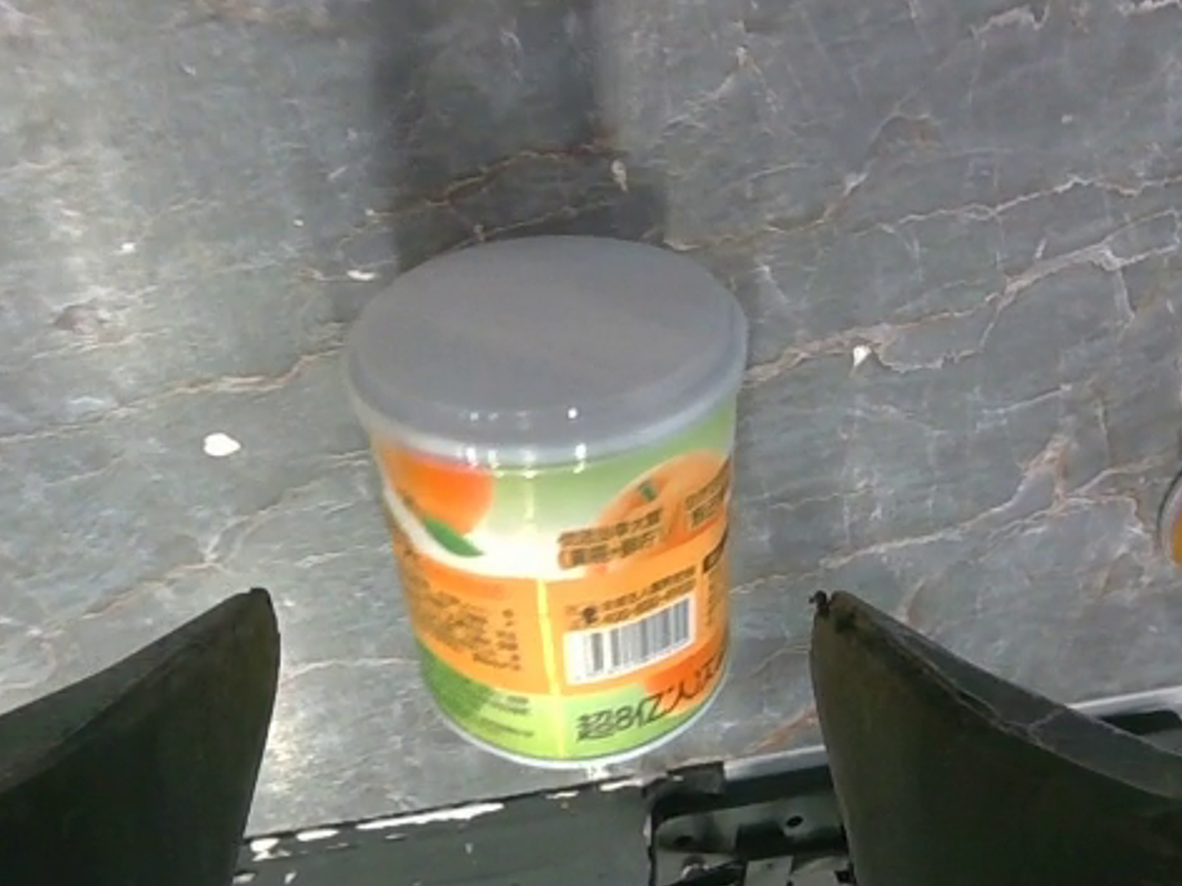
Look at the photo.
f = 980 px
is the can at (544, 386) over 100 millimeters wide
No.
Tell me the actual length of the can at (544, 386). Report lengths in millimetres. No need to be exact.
Roughly 109 millimeters.
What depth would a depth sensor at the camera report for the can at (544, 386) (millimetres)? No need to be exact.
Roughly 160 millimeters.
